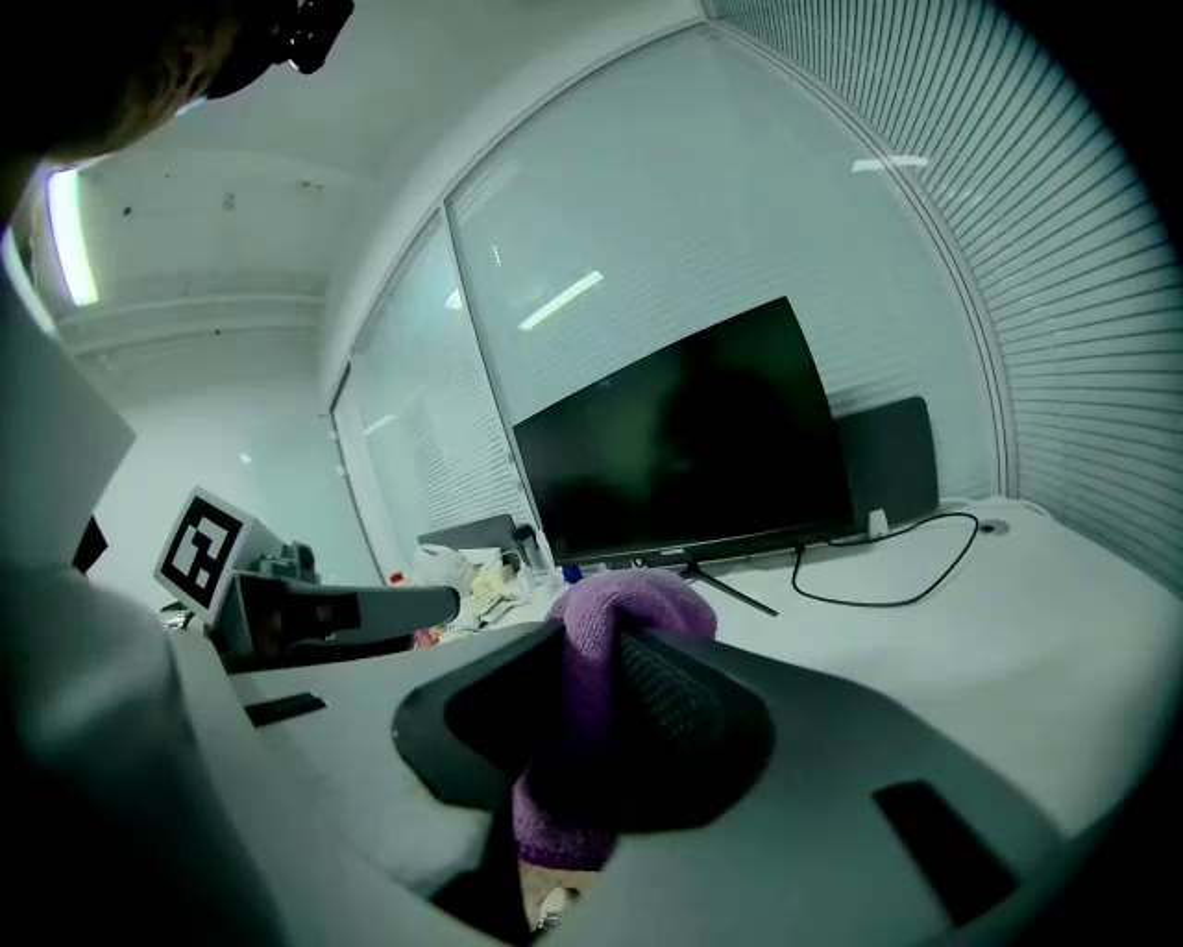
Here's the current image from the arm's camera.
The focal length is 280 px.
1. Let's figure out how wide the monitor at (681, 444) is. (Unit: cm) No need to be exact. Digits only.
36
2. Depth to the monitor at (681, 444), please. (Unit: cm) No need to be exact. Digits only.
47
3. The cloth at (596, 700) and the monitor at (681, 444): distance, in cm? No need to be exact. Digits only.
43
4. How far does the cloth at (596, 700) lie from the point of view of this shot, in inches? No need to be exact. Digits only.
4
